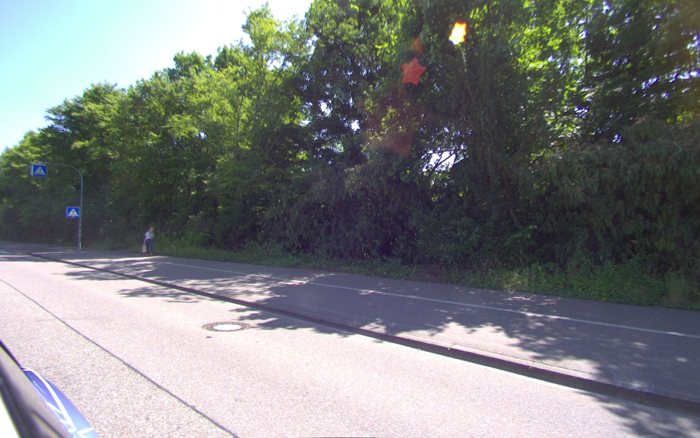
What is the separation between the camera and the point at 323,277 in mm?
11343

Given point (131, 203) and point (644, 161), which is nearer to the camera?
point (644, 161)

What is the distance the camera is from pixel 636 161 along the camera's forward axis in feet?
24.8

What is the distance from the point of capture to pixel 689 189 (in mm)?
7318

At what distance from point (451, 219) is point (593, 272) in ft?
11.7

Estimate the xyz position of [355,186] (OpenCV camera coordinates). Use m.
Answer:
(0.36, -1.01, 12.21)

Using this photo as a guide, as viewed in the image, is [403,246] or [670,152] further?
[403,246]

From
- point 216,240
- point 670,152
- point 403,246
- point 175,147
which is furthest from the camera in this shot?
point 175,147

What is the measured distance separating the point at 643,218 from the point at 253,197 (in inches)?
665

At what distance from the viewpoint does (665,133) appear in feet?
23.2

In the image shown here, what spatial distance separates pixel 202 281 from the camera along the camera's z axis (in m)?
10.9

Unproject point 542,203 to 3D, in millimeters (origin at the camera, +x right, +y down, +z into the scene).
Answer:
(5552, -388, 10216)

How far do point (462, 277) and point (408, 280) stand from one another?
1459 mm

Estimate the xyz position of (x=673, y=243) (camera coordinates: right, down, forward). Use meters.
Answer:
(7.21, 0.54, 7.96)

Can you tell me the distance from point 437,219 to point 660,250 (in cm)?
527

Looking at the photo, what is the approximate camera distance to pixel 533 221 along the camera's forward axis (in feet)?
33.9

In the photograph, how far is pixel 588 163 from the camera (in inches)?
300

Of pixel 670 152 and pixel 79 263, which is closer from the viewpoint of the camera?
pixel 670 152

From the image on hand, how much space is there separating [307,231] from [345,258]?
213cm

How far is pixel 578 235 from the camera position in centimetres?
966

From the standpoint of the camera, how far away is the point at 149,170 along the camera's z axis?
76.1 feet

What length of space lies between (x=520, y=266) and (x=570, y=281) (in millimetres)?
1598

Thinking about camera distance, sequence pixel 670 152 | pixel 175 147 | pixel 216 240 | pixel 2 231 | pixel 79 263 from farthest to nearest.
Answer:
pixel 2 231 > pixel 175 147 > pixel 216 240 > pixel 79 263 > pixel 670 152
